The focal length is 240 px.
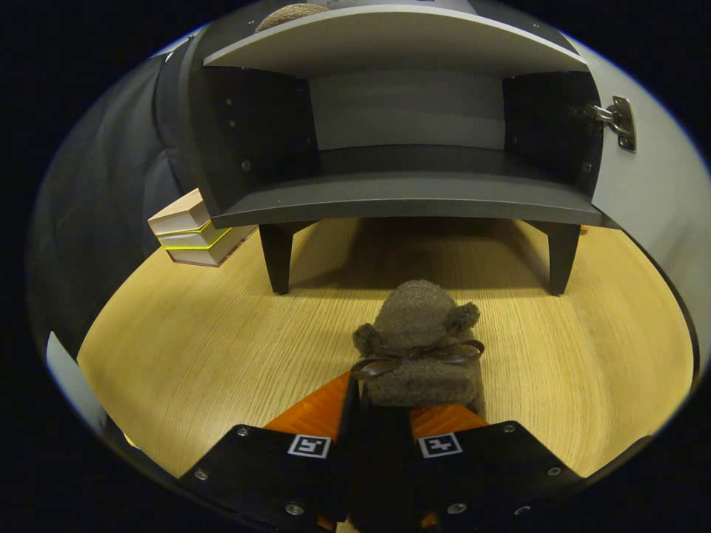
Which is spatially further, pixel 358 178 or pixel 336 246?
pixel 336 246

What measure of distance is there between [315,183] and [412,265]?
14.7 centimetres

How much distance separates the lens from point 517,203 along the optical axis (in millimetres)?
126

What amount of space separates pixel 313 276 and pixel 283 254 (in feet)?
0.17

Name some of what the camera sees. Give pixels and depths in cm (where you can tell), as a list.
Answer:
- brown shoe (420,348)
- open cabinet (404,196): 14.6 cm

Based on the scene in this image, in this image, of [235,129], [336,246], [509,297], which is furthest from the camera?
[336,246]

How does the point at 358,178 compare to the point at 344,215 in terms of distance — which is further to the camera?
the point at 358,178

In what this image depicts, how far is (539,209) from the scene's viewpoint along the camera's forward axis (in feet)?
0.41

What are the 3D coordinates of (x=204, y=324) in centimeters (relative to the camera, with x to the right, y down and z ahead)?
(-17.0, 7.1, 22.6)

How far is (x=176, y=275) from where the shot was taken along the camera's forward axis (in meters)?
0.32

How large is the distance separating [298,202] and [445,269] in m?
0.18

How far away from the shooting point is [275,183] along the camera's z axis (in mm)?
218

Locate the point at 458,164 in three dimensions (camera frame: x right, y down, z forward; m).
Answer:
(0.102, -0.121, 0.212)

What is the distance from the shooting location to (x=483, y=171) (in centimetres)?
18.8

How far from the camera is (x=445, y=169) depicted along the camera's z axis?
19.6 cm

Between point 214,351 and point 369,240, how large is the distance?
24.1 centimetres

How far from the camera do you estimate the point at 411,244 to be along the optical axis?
0.30m

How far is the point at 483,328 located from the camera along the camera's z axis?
0.19 m
